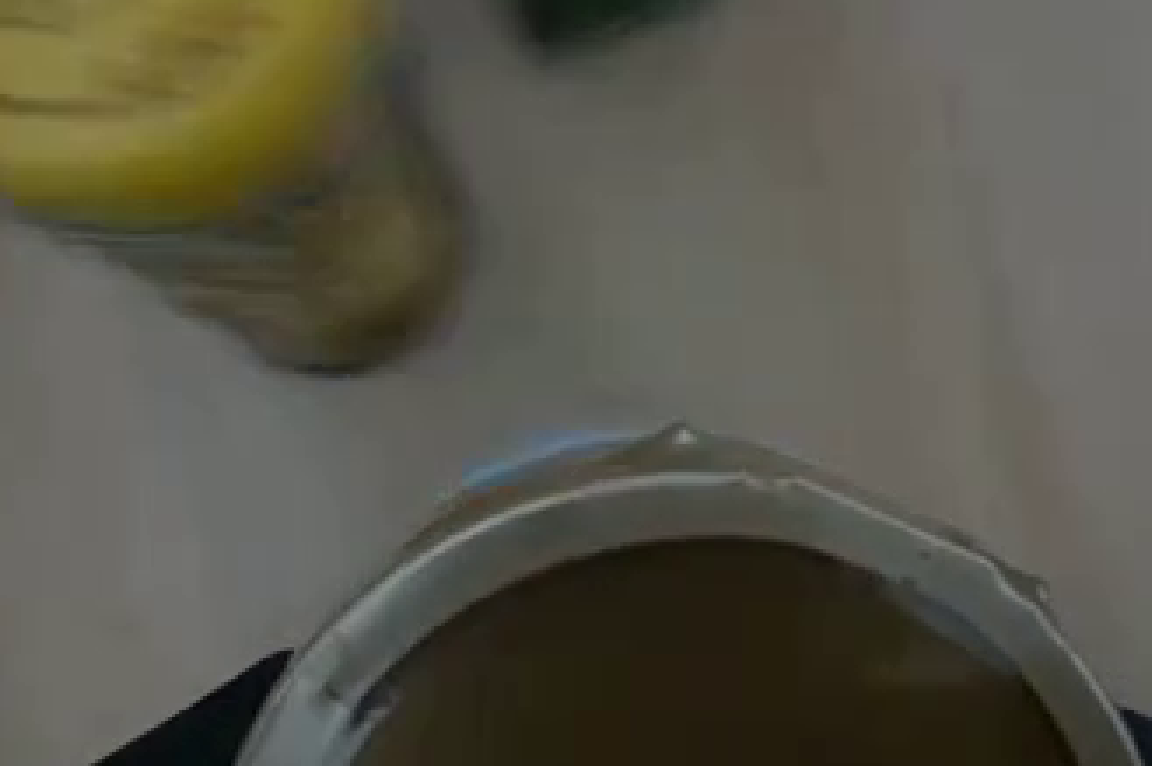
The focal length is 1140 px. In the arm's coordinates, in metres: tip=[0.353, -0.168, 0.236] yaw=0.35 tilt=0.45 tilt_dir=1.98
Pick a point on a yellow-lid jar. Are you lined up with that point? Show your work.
Yellow-lid jar: pixel (103, 29)
Where the gripper would land: (641, 699)
Offset right in the image ≈ -0.046 m
Offset up in the image ≈ 0.056 m
Image right, in the arm's axes = (cos(yaw), sin(yaw)) = (cos(0.35), sin(0.35)) = (0.939, 0.343)
Image up, in the arm's axes = (-sin(yaw), cos(yaw)) = (-0.343, 0.939)
Move = offset right · image right + offset up · image up = -0.046 · (0.939, 0.343) + 0.056 · (-0.343, 0.939) = (-0.062, 0.037) m
New position = tip + move = (0.353, -0.168) + (-0.062, 0.037) = (0.291, -0.131) m
Length of the move = √((-0.062)² + 0.037²) = 0.072 m
Lined up (within 0.02 m)? 0.072 ≥ 0.02, so no
